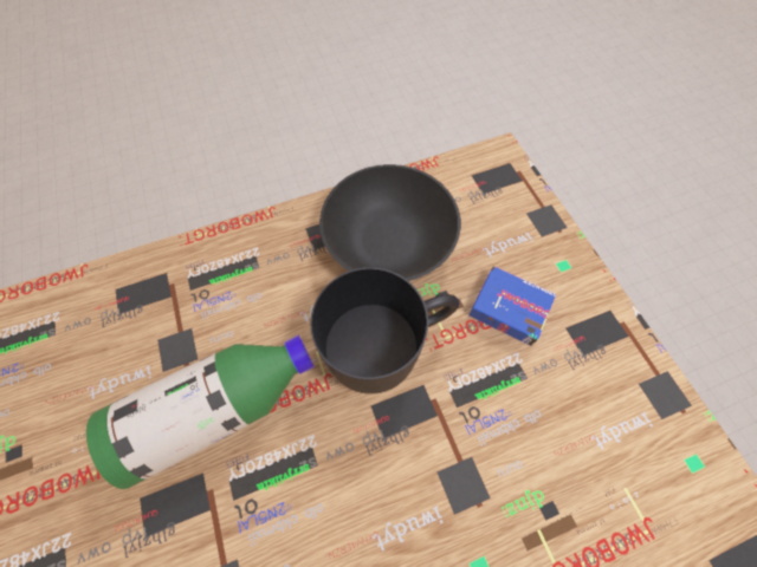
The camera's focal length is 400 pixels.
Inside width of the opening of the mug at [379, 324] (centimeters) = 8.7
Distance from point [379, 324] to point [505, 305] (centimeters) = 11.7
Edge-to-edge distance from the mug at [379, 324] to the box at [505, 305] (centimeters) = 2.2
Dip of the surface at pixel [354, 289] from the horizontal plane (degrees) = 88
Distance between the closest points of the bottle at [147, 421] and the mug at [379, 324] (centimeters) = 0.9
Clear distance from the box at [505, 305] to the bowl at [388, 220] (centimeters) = 4.2
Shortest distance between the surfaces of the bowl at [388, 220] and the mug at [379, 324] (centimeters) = 0.5
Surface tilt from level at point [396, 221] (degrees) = 0
